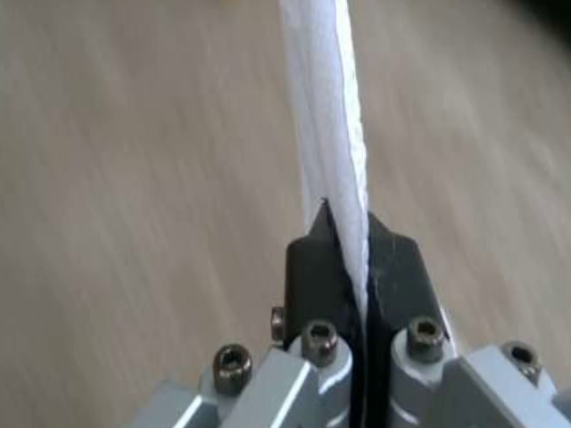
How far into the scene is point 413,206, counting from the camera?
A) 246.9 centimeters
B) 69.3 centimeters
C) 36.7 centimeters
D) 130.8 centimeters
B
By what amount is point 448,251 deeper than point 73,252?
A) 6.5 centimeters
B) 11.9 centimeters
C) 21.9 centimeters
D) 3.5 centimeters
C
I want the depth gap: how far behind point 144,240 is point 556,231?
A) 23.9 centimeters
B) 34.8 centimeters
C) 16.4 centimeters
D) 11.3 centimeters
B
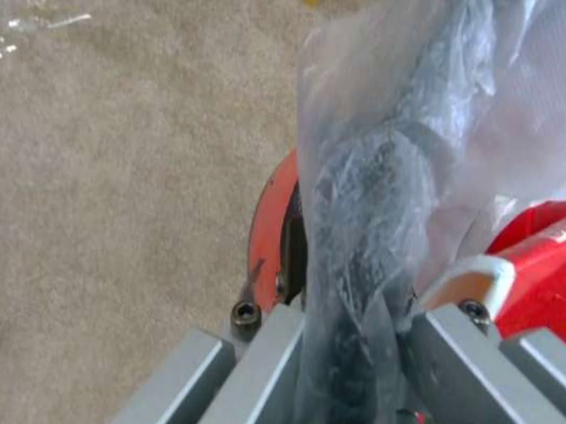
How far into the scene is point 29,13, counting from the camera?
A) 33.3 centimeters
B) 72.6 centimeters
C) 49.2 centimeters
C
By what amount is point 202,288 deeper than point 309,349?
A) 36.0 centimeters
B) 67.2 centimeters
A
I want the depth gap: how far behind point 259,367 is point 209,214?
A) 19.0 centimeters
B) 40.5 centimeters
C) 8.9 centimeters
B
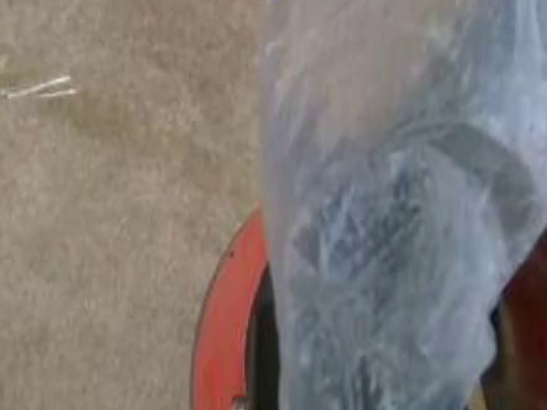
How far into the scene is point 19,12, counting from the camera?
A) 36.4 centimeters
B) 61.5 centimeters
B
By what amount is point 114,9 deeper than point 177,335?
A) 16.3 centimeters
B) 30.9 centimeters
A
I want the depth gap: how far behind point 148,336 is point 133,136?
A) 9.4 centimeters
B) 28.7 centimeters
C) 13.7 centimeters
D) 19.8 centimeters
A
